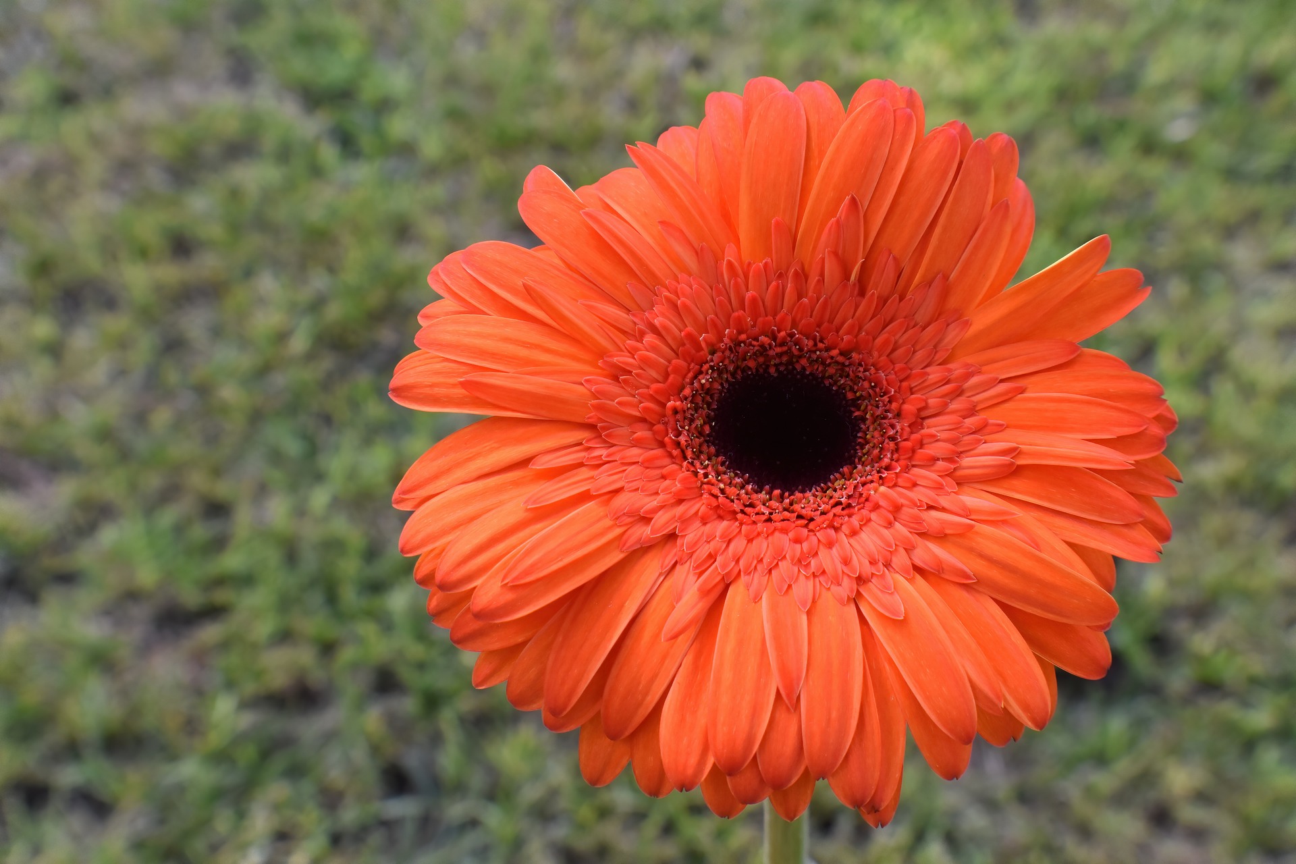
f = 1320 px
Is the breadth of the flower disc florets at column 801, row 453 smaller than 3in?
(1) No (2) Yes
2
Which is the more distant of the narrow pointed petal at column 739, row 683 and the dark flower center at column 784, row 429?
(1) the dark flower center (2) the narrow pointed petal
1
Would a ruler show the narrow pointed petal at column 739, row 683 as wider than 0.7in?
(1) Yes (2) No
2
For the orange petal at column 860, row 745 and the flower disc florets at column 801, row 453, whose distance to the camera is larger?
(1) the flower disc florets (2) the orange petal
1
Does the dark flower center at column 784, row 429 stretch wider than 2in?
(1) No (2) Yes
1
